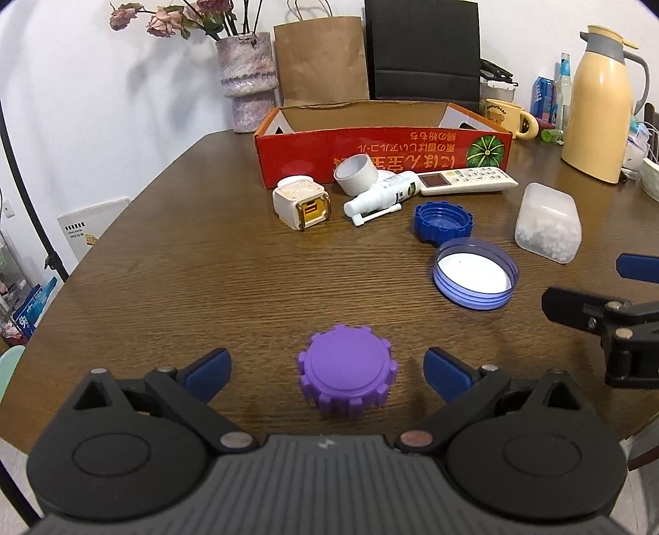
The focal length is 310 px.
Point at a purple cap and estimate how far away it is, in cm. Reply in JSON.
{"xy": [349, 368], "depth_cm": 15.1}
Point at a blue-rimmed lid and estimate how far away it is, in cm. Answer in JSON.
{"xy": [474, 272], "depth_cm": 21.5}
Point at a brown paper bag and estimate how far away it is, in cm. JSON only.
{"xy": [321, 56], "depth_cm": 56.7}
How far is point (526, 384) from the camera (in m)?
0.081
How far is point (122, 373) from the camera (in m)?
0.172
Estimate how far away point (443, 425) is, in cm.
6.4
